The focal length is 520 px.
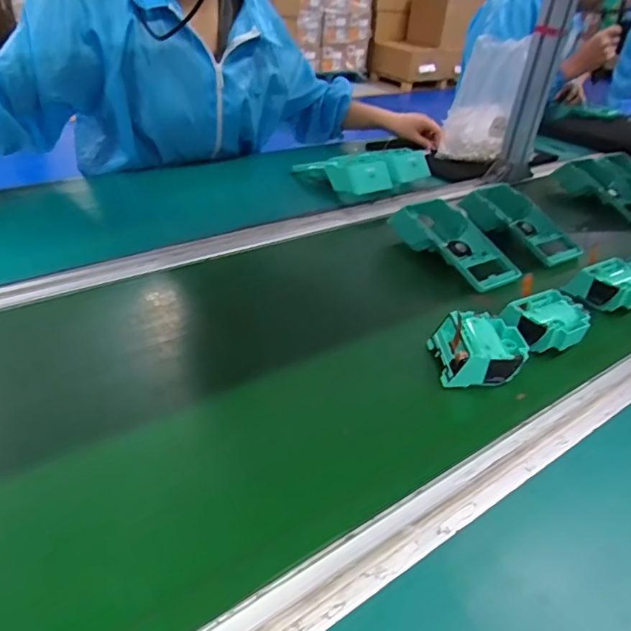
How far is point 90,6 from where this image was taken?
2.470 ft

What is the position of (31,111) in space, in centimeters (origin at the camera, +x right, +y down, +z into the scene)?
(-42.4, -30.5, 77.1)

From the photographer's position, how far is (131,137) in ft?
2.810

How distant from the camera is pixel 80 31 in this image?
75.3cm

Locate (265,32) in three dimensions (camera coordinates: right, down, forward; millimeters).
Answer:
(-90, -511, 932)

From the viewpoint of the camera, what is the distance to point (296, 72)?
1.032 m

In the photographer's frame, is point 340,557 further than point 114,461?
No

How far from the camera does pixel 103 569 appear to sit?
0.750m

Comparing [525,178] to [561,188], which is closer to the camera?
[561,188]

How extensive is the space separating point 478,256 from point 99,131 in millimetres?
687

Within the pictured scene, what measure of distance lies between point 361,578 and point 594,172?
0.918m

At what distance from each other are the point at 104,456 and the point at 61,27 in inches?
25.04

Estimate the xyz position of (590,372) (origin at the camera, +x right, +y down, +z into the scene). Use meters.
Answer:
(0.341, 0.071, 0.640)

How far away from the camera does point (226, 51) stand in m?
0.880

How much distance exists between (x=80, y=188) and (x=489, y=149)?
0.803 m

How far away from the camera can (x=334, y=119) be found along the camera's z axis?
1102 mm

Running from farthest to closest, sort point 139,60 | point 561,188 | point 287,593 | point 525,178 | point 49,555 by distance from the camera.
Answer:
point 525,178
point 561,188
point 139,60
point 49,555
point 287,593

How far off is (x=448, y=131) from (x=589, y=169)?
274 millimetres

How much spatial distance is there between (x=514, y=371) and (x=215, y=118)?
67.8cm

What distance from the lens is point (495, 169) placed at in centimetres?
101.0

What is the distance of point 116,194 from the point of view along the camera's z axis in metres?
0.913

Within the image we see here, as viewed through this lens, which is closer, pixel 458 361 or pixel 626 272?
pixel 458 361

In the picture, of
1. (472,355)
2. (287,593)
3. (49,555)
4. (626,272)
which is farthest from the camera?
(49,555)
